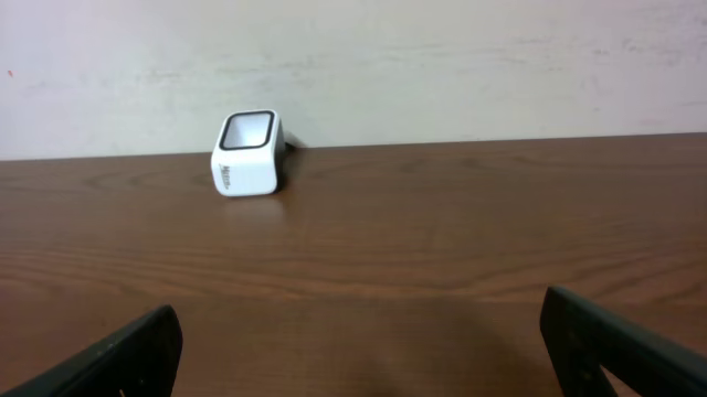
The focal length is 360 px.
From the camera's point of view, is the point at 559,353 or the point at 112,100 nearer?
the point at 559,353

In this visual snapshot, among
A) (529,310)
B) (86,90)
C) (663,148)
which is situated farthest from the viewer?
(86,90)

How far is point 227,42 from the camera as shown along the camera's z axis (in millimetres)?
556

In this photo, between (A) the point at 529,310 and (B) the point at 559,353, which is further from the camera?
(A) the point at 529,310

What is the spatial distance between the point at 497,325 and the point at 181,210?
0.41 metres

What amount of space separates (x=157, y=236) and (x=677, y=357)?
1.568 ft

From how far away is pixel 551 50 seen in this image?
1.661ft

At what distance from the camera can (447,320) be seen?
29.3 cm

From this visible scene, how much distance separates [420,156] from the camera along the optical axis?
0.56 m

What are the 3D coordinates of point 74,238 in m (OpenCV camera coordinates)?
(-0.352, 0.053, 0.453)

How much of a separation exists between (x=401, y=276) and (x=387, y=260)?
1.03 inches

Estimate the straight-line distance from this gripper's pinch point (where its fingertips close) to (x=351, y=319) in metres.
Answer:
0.22

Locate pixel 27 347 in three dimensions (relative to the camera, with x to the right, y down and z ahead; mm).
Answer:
(-281, 131, 309)

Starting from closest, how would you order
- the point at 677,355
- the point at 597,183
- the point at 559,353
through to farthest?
1. the point at 677,355
2. the point at 559,353
3. the point at 597,183

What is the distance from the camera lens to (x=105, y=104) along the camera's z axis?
636 millimetres

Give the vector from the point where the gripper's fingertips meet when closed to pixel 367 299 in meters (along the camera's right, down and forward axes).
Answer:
(0.015, 0.057, 0.226)

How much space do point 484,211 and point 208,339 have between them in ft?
1.04

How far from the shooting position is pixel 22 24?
1.903 ft

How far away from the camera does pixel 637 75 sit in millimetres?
509

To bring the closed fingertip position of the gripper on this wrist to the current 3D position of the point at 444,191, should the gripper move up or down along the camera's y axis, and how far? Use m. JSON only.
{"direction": "up", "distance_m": 0.042}

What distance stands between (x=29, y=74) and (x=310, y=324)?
0.70m

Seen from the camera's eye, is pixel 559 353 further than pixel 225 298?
No

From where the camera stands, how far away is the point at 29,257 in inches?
16.76

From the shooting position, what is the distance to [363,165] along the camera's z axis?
0.55 metres

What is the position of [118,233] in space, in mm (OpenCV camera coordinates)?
(-295, 46, 453)

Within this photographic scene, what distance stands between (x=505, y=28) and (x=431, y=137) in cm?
18.8

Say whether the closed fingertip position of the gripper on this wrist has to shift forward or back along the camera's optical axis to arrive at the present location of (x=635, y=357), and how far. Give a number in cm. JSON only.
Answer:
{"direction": "back", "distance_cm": 3.1}
